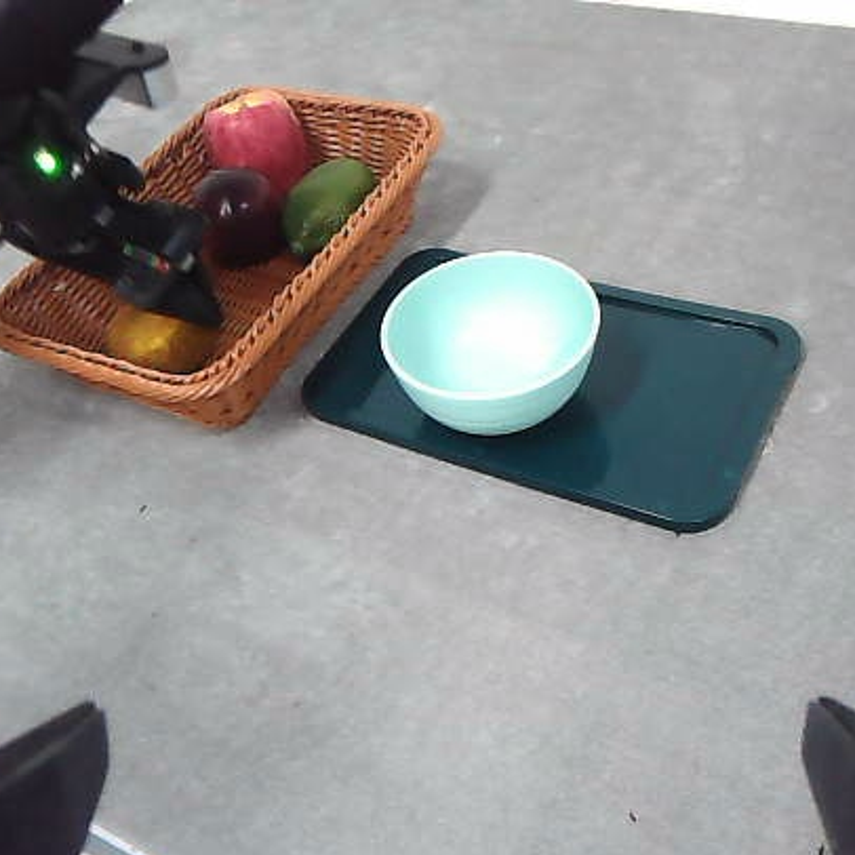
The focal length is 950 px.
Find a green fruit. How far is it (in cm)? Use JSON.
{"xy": [327, 194], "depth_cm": 61.8}
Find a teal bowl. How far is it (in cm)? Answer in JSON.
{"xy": [491, 335], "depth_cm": 56.5}
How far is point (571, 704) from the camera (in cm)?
43.6
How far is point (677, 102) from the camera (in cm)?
73.5
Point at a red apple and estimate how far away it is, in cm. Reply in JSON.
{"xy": [253, 131], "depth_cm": 65.0}
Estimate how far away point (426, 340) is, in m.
0.55
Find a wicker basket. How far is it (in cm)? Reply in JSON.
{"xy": [51, 314], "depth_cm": 61.5}
